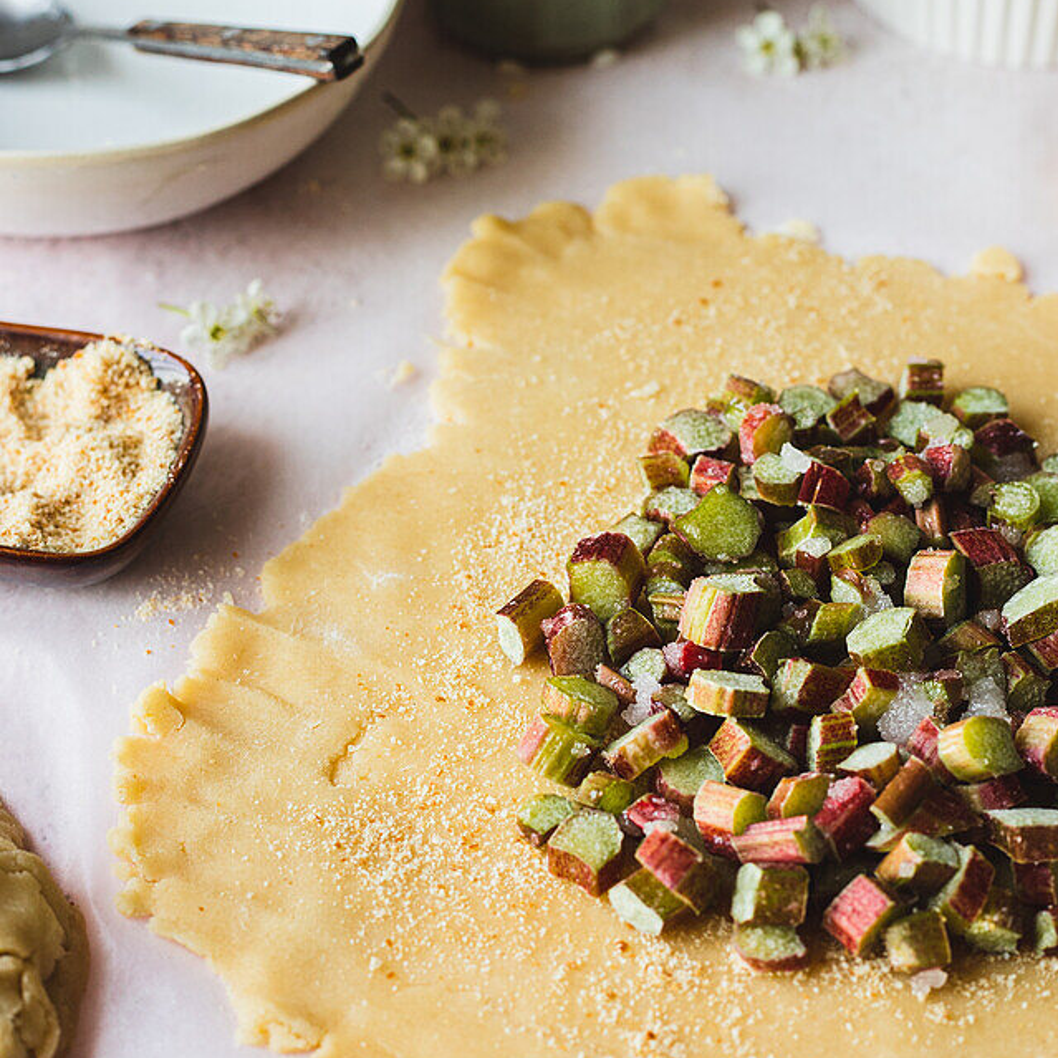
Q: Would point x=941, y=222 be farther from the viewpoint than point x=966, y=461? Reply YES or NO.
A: YES
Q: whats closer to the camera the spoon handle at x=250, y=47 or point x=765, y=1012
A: point x=765, y=1012
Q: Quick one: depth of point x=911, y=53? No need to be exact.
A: about 667 mm
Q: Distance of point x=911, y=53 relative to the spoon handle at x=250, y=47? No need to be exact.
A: about 175 mm
